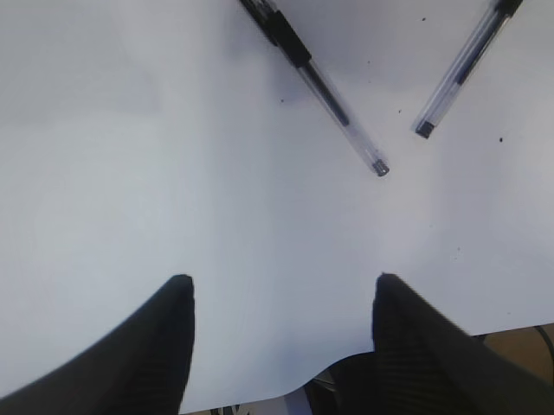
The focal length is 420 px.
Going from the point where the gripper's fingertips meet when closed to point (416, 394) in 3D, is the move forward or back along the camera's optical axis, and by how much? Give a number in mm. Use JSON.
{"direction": "back", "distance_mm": 32}

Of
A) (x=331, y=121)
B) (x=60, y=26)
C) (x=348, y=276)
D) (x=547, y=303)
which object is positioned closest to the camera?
(x=60, y=26)

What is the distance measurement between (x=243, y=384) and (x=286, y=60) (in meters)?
0.213

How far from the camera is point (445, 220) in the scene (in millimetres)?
286

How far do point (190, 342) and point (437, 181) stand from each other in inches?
8.29

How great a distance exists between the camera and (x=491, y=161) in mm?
279

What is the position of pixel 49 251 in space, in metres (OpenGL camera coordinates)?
(-0.130, -0.033, -0.245)

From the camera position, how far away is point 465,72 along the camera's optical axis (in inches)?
10.14

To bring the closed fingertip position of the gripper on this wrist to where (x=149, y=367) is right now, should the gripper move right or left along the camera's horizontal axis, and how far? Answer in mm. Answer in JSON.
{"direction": "left", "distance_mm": 27}

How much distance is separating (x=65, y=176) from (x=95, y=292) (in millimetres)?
72

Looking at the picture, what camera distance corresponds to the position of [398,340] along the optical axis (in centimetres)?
9.8

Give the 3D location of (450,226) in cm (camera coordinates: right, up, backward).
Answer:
(11.6, -2.3, -28.8)

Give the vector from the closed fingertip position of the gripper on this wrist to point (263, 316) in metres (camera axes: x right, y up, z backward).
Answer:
(-0.011, -0.049, -0.160)

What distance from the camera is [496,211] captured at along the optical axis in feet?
0.954

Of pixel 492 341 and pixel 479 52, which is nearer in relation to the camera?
pixel 479 52

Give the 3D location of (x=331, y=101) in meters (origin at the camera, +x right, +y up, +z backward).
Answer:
(0.032, 0.054, -0.249)

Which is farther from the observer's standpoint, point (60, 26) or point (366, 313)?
point (366, 313)

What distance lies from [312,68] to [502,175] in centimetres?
14.8

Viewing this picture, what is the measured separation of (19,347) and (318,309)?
0.608 ft

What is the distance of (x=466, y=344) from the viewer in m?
0.083

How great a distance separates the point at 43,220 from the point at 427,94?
0.767ft

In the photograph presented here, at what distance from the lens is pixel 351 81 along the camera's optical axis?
9.77 inches

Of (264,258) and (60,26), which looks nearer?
(60,26)

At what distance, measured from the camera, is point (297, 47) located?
23.2cm

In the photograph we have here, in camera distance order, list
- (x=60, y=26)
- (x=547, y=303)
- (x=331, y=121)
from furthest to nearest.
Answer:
(x=547, y=303) → (x=331, y=121) → (x=60, y=26)

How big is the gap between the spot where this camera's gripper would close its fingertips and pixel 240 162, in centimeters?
14.1

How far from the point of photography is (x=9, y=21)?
21.0cm
